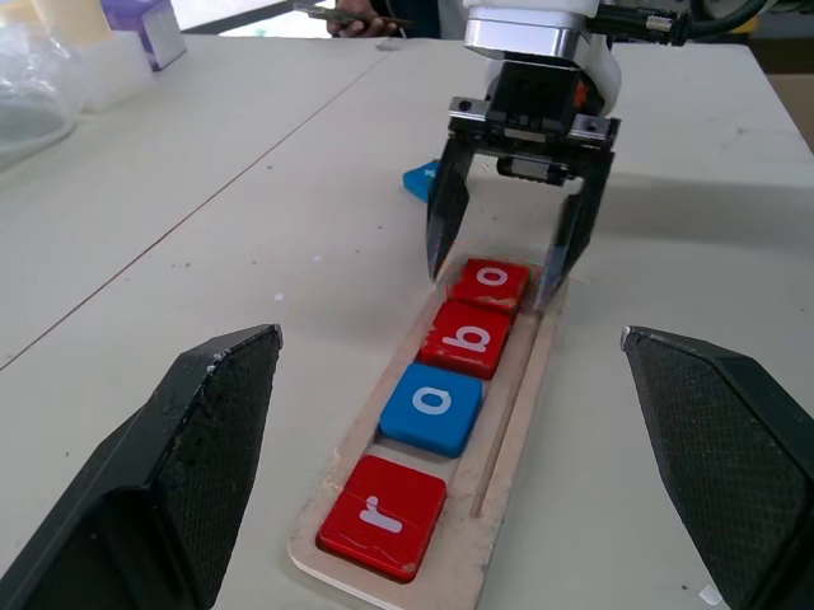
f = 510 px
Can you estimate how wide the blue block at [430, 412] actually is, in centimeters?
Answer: 3
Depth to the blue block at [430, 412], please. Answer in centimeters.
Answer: 19
